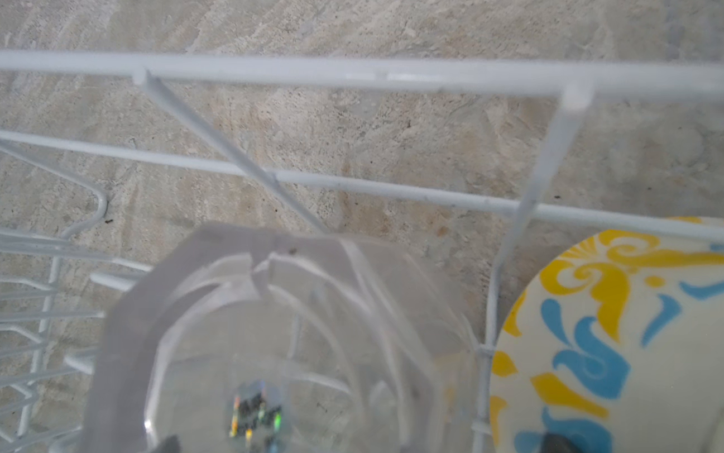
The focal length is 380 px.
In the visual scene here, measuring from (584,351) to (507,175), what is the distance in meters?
0.086

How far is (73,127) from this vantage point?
24.5 cm

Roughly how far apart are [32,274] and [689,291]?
325mm

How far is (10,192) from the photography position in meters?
0.254

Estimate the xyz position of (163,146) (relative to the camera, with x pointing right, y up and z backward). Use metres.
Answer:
(-0.116, 0.044, -0.221)

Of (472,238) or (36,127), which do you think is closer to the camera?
(472,238)

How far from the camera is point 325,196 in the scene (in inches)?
7.40

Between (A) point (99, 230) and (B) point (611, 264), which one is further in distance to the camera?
(A) point (99, 230)

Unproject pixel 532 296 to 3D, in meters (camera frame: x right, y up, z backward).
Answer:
(0.057, -0.022, -0.125)

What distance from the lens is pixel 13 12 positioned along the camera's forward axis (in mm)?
278

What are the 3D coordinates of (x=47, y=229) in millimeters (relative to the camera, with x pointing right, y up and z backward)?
(-202, -2, -240)

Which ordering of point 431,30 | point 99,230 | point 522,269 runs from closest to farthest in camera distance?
point 522,269, point 431,30, point 99,230

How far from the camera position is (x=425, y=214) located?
173 mm

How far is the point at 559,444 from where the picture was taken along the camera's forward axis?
0.279 ft

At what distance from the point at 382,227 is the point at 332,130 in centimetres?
5.3

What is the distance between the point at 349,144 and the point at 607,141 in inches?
4.39

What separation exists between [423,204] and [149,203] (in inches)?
6.22

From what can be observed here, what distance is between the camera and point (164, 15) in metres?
0.234

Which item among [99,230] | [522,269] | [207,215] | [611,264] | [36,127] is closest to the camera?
[611,264]

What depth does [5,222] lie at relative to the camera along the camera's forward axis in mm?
252

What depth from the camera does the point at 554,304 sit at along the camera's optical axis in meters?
0.113

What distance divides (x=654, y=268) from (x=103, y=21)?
31.8cm

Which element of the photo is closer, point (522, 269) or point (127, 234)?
point (522, 269)
